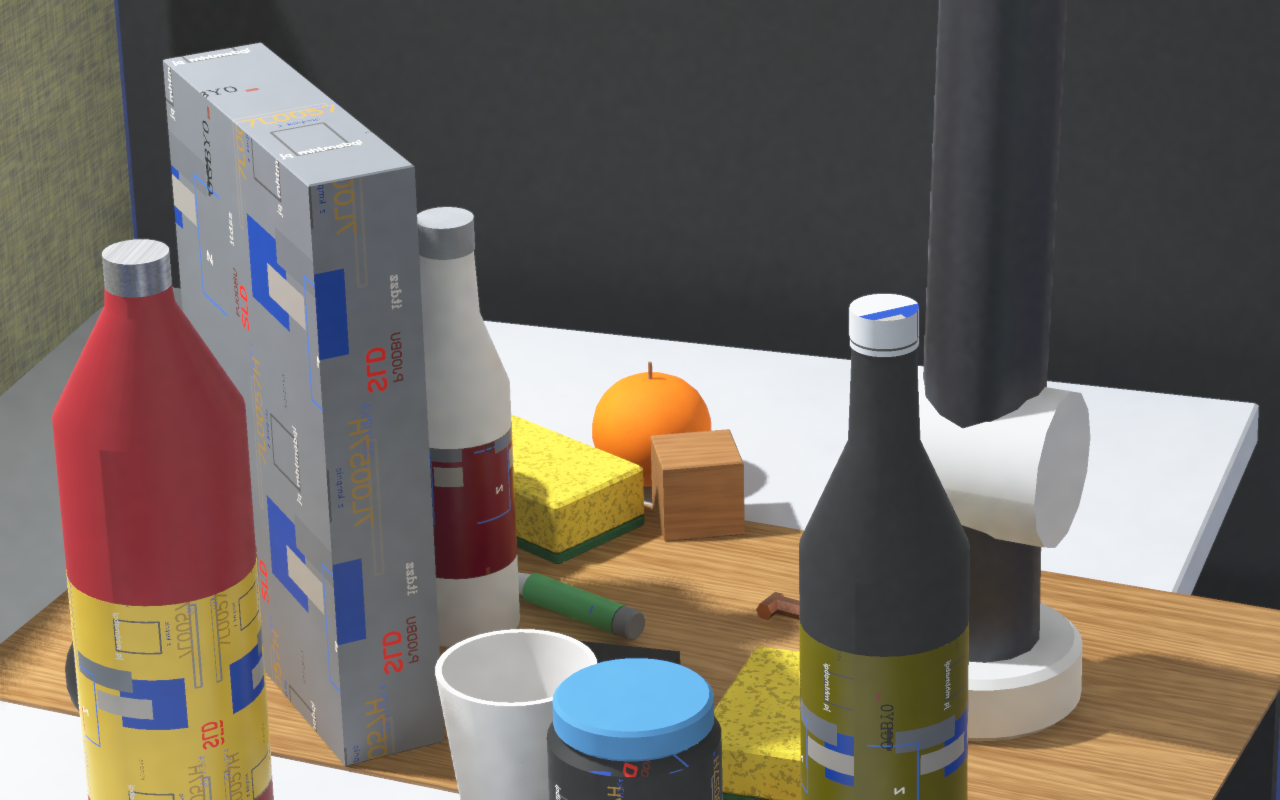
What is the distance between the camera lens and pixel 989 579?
195.1 centimetres

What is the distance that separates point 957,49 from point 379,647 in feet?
1.340

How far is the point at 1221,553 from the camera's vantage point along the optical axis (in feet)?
8.028

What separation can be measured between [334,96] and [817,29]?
1.078 feet

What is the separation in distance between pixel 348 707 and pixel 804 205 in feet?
2.018

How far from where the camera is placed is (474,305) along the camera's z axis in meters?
2.018

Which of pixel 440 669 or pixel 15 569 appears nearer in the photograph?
pixel 440 669

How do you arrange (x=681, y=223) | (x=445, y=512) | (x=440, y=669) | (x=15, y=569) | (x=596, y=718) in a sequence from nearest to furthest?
1. (x=596, y=718)
2. (x=440, y=669)
3. (x=445, y=512)
4. (x=15, y=569)
5. (x=681, y=223)

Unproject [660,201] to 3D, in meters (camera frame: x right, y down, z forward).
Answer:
(0.013, -0.125, 2.471)

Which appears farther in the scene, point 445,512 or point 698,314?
point 698,314

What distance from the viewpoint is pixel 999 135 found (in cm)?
187.0

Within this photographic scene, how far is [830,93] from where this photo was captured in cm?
240.5

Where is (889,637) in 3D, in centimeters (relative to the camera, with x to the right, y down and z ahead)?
(11.0, 10.4, 173.0)

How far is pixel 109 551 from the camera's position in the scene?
1.783 metres

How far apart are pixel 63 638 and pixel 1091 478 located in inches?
23.25

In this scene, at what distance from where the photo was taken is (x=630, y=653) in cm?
202.3

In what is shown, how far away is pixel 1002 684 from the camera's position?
195.3cm
